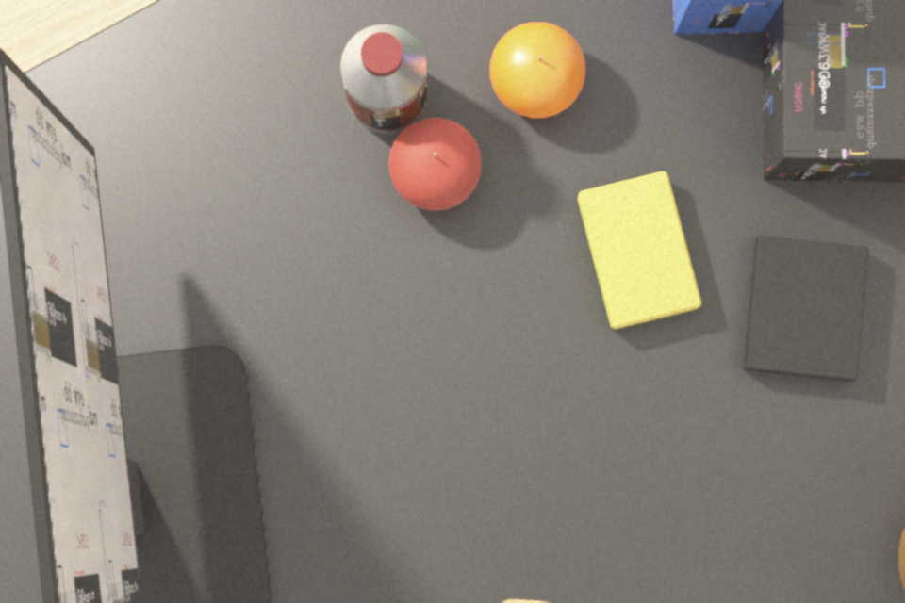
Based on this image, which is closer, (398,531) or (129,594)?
(129,594)

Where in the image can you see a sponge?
(638,251)

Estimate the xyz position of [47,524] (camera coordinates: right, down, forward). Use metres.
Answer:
(-0.225, 0.124, 1.118)

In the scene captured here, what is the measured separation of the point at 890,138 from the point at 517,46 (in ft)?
0.94

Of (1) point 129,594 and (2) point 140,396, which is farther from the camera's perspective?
(2) point 140,396

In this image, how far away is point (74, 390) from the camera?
1.25m

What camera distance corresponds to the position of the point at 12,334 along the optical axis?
1559 mm

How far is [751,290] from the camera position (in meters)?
1.55

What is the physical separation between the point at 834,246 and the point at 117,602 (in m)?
0.61

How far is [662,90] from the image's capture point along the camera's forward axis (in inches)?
62.28

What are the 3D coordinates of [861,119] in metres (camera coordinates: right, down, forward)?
(0.301, -0.134, 1.480)

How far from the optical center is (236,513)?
5.034 ft

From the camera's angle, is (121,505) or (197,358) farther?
(197,358)

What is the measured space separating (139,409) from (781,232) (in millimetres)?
516

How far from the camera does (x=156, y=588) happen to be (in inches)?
60.15

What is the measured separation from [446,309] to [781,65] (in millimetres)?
316

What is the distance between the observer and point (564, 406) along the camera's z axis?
155.4 centimetres

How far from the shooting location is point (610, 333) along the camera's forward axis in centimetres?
156.1
